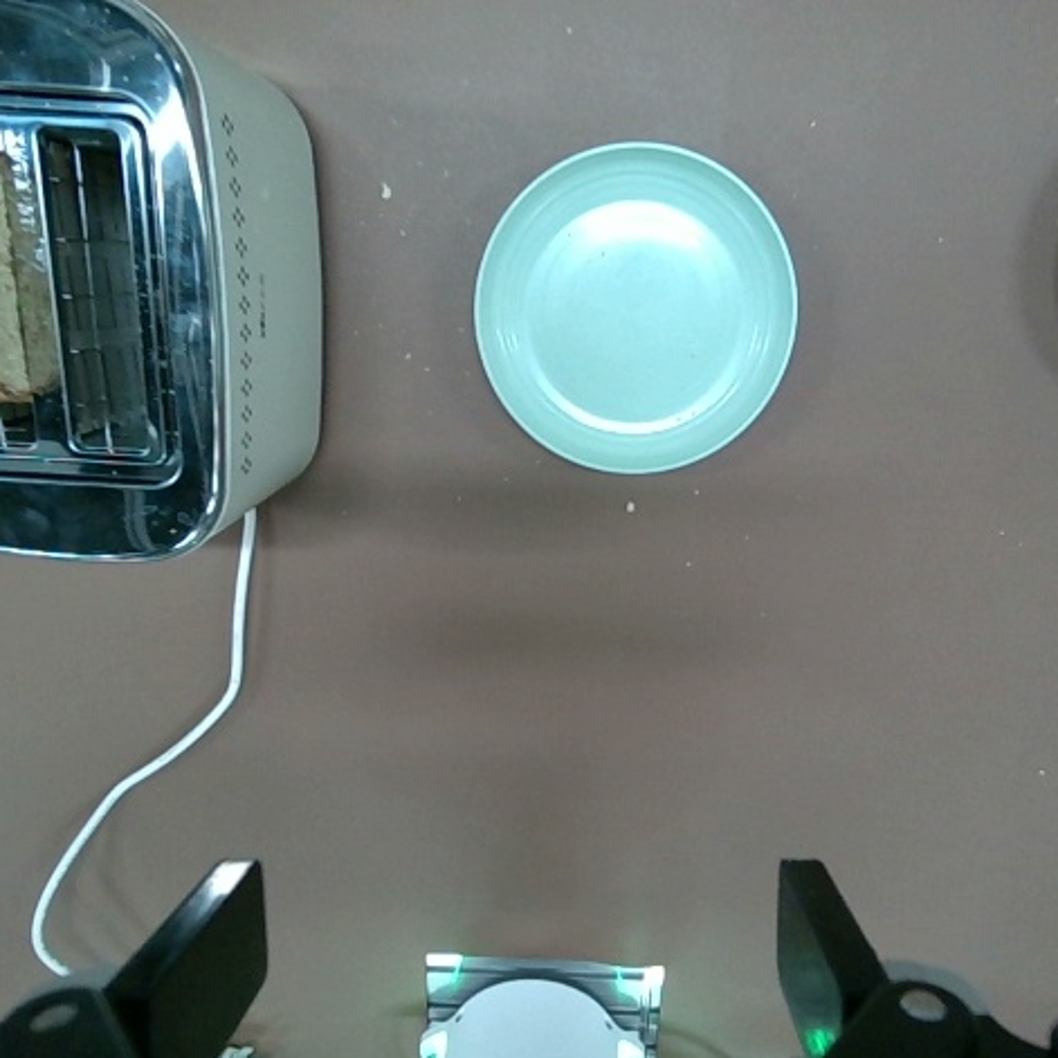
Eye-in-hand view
The pale mint-green plate is roughly 19.9 cm across.
As for the pale mint-green plate and the toaster, the farther away is the pale mint-green plate.
